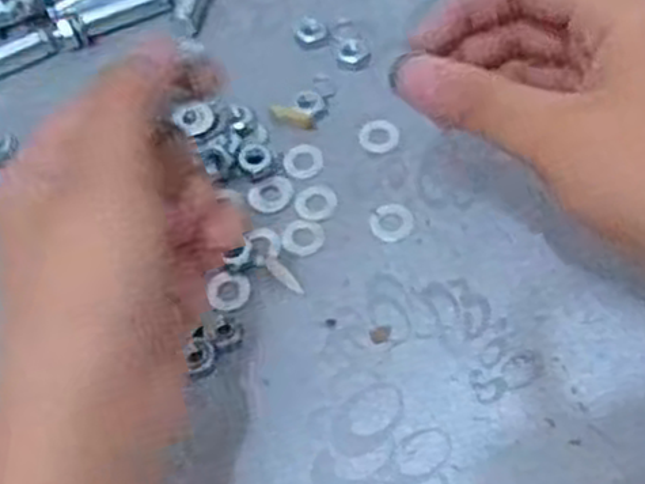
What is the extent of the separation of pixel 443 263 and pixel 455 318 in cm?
2.3

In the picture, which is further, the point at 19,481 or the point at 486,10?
the point at 486,10

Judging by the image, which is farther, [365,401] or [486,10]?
[365,401]

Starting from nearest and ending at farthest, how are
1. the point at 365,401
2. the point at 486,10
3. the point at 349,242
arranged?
the point at 486,10 → the point at 365,401 → the point at 349,242

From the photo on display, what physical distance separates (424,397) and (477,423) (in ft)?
0.07

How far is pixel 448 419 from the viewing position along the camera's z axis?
334 millimetres

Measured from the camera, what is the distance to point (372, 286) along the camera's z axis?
367mm

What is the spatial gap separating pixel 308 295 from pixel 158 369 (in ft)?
0.34

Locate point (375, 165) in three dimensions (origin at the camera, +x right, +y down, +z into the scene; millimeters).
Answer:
(21, -30, 399)

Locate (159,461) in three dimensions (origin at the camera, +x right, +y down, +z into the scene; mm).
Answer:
(-44, 59, 272)

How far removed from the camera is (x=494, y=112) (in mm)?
302

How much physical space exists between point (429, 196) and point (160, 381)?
0.15m

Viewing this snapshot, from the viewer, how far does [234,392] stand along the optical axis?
34.9 centimetres

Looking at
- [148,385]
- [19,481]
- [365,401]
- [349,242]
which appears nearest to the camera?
[19,481]

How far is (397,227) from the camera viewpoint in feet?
1.25

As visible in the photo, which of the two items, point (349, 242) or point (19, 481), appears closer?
point (19, 481)

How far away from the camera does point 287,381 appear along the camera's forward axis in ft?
1.15

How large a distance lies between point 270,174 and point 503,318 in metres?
0.11

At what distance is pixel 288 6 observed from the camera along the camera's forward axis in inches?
17.45

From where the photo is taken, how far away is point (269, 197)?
394mm

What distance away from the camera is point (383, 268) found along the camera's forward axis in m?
0.37

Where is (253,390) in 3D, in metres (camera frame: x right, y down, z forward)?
(-0.024, 0.052, 0.349)

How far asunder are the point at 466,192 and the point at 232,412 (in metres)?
0.12
